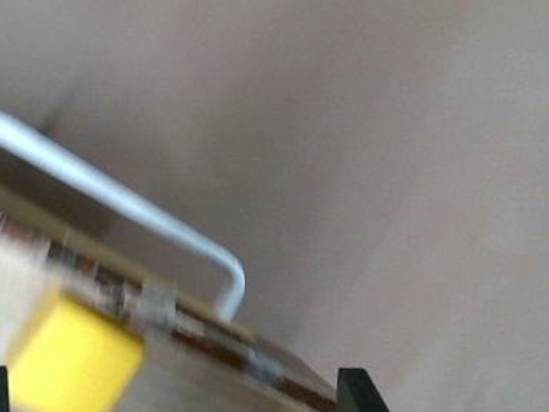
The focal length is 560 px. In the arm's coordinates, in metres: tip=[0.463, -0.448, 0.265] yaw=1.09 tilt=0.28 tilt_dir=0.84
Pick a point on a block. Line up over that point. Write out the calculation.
Block: pixel (71, 365)
Going straight down, the gripper lands at: (127, 269)
Offset right in the image ≈ -0.029 m
Offset up in the image ≈ -0.047 m
Image right, in the arm's axes = (cos(yaw), sin(yaw)) = (cos(1.09), sin(1.09)) = (0.462, 0.887)
Image up, in the arm's axes = (-sin(yaw), cos(yaw)) = (-0.887, 0.462)
Move = offset right × image right + offset up × image up = -0.029 × (0.462, 0.887) + (-0.047) × (-0.887, 0.462) = (0.028, -0.047) m
Goal = tip + move = (0.463, -0.448) + (0.028, -0.047) = (0.491, -0.495) m
Distance to move = √(0.028² + (-0.047)²) = 0.055 m
Lined up before the move (within 0.02 m)? 0.055 ≥ 0.02, so no
